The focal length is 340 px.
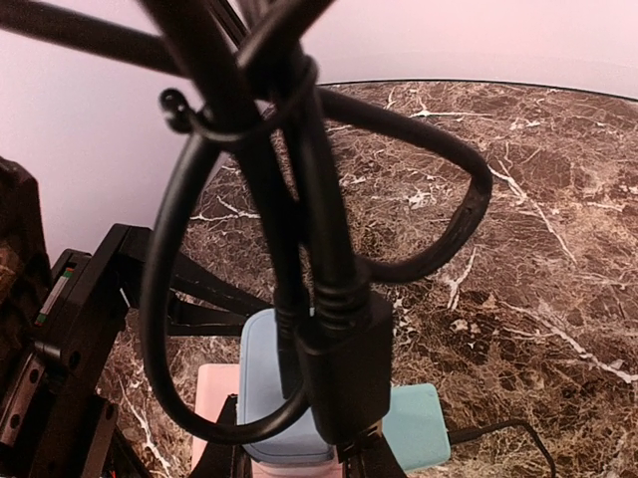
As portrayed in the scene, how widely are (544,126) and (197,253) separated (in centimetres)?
53.2

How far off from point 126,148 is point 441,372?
57.3 centimetres

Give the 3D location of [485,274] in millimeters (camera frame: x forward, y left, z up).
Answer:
(299, -170, -33)

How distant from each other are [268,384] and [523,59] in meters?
0.54

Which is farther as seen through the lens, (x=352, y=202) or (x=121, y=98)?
(x=121, y=98)

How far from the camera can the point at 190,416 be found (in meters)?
0.07

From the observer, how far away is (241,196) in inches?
21.47

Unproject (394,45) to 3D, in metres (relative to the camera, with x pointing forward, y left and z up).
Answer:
(0.498, -0.141, 0.326)

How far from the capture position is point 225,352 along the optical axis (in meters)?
0.39

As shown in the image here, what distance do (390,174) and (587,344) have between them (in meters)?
0.30

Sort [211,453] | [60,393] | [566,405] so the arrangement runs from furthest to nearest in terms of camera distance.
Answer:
[566,405]
[60,393]
[211,453]

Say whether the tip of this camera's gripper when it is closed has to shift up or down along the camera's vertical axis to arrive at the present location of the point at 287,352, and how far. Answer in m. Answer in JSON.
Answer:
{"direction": "up", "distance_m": 0.027}

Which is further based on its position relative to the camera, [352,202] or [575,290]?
[352,202]

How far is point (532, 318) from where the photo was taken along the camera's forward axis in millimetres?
255

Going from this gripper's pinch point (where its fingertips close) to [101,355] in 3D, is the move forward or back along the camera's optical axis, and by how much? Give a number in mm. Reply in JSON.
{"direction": "forward", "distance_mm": 28}

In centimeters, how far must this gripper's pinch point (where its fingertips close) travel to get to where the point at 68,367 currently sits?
8.6

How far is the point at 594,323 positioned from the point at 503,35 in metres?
0.40

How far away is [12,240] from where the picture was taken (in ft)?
0.18

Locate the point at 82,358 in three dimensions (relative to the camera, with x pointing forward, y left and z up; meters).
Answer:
(0.105, 0.087, -0.045)

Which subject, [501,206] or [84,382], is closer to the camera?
[84,382]

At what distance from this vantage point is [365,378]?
6.1 centimetres

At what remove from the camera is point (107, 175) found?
1.658ft

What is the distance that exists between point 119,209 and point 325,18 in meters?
0.49

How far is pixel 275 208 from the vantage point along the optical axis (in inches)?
2.00

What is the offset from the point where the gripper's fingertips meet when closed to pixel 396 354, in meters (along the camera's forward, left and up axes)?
(0.207, -0.080, -0.055)

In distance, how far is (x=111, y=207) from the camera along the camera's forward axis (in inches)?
20.49

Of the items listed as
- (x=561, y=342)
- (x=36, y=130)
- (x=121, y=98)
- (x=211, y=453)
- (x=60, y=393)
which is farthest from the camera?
(x=121, y=98)
